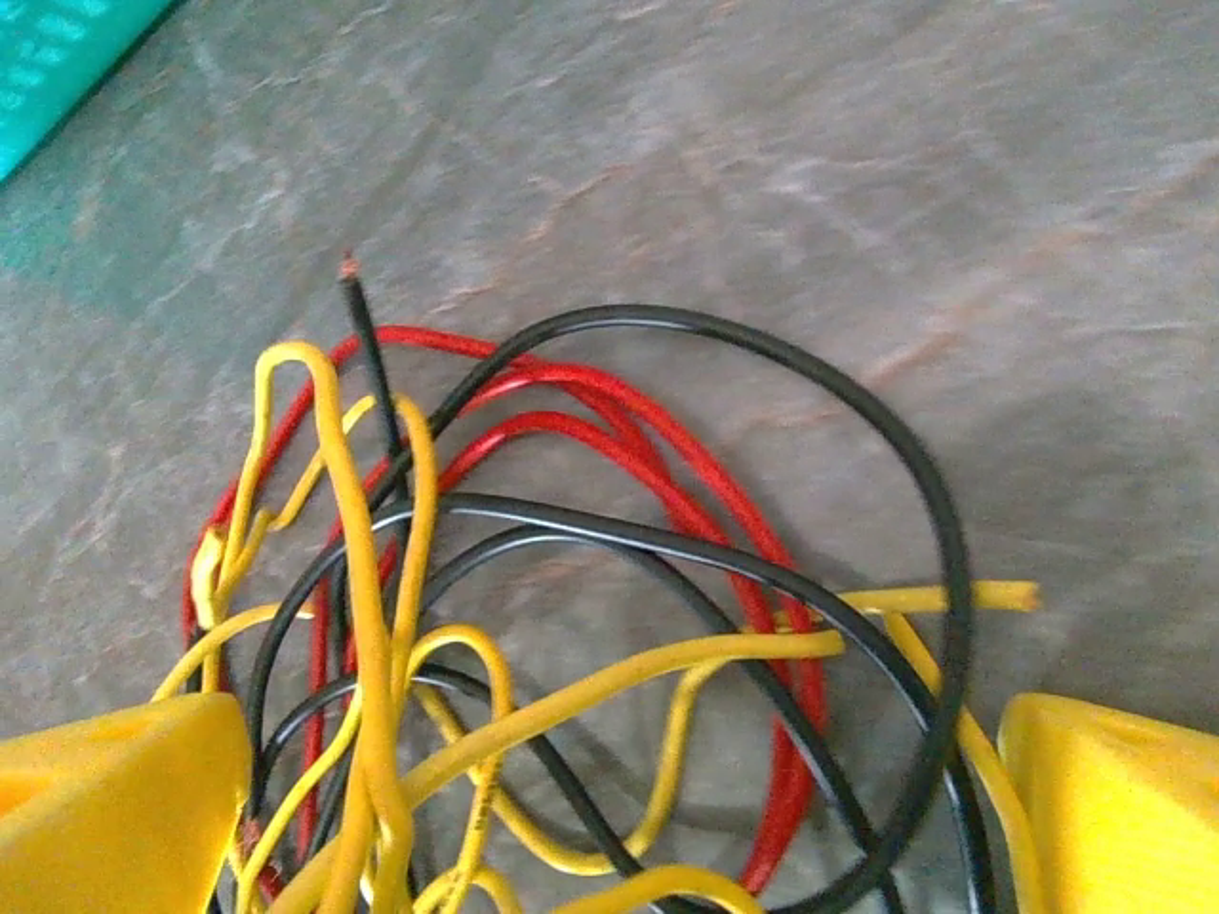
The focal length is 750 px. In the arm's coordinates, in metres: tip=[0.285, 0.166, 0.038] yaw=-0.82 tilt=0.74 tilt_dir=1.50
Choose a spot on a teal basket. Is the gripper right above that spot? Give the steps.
Teal basket: at (61, 46)
Where the gripper would land: (697, 691)
Offset right in the picture ≈ -0.161 m
Offset up in the picture ≈ 0.142 m
Picture right, in the arm's axes = (cos(yaw), sin(yaw)) = (cos(-0.82), sin(-0.82)) = (0.682, -0.731)
Picture up, in the arm's axes = (-sin(yaw), cos(yaw)) = (0.731, 0.682)
Move = offset right * picture right + offset up * picture up = -0.161 * (0.682, -0.731) + 0.142 * (0.731, 0.682) = (-0.006, 0.215) m
Target = tip + move = (0.285, 0.166) + (-0.006, 0.215) = (0.279, 0.381) m
Distance to move = sqrt((-0.006)^2 + 0.215^2) = 0.215 m
Lined up (within 0.02 m)? 0.215 >= 0.02, so no
